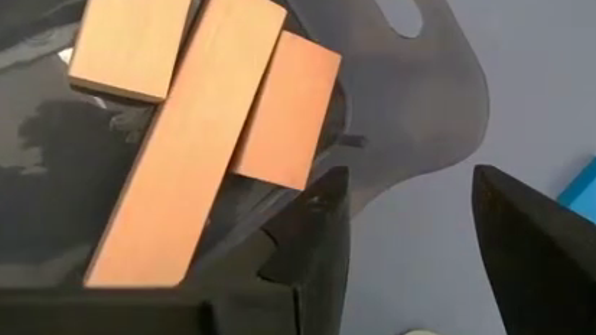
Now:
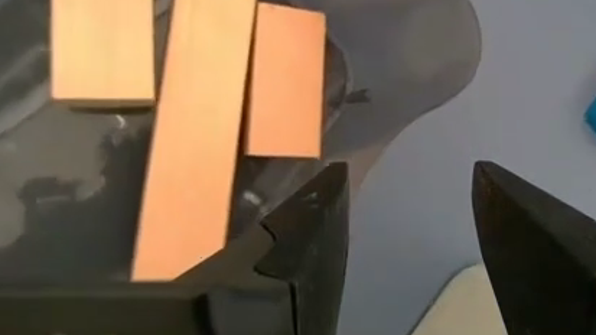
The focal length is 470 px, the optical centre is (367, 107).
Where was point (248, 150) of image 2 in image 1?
[238, 169]
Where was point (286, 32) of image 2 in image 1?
[302, 64]
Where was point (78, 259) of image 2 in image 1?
[37, 239]
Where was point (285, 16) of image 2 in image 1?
[304, 49]
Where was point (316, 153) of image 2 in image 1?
[301, 186]
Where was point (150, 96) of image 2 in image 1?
[163, 95]
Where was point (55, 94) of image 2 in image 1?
[72, 72]
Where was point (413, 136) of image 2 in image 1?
[392, 190]
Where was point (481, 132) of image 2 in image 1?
[455, 200]
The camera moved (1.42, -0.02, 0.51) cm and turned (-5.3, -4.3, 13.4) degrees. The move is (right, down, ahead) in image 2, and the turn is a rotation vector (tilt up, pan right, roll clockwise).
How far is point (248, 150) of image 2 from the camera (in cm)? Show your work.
Same point in image 1: (238, 169)
Lens distortion: small
With the camera's turn undone = (238, 169) rotated by (5.3, 4.3, -13.4) degrees = (288, 148)
Shift in x = 288 - 248 = 40 px
Pixels from centre = 288 - 367 = -79 px
Depth = (focal length × move right - pixels from centre × move ahead) / shift = (470 × 1.42 - (-79) × 0.51) / 40 = (667.4 - (-40.29)) / 40 = 707.69 / 40 = 17.7 cm
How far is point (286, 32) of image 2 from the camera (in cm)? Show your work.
Same point in image 1: (302, 64)
Lens distortion: small
With the camera's turn undone = (302, 64) rotated by (5.3, 4.3, -13.4) degrees = (324, 33)
Shift in x = 324 - 286 = 38 px
Pixels from centre = 324 - 367 = -43 px
Depth = (focal length × move right - pixels from centre × move ahead) / shift = (470 × 1.42 - (-43) × 0.51) / 38 = (667.4 - (-21.93)) / 38 = 689.33 / 38 = 18.1 cm
